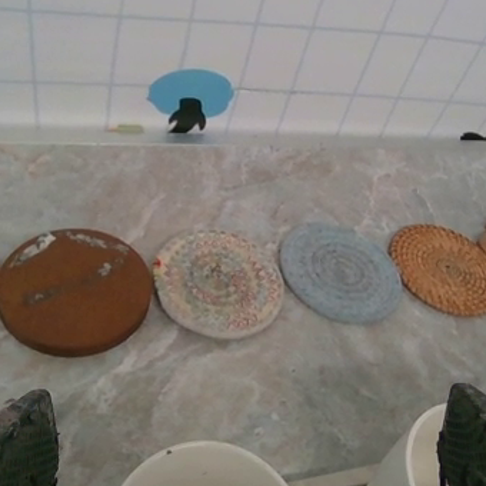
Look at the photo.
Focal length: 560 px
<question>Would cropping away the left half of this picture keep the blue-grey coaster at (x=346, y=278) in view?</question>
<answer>yes</answer>
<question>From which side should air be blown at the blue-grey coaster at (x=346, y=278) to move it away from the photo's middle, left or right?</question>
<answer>left</answer>
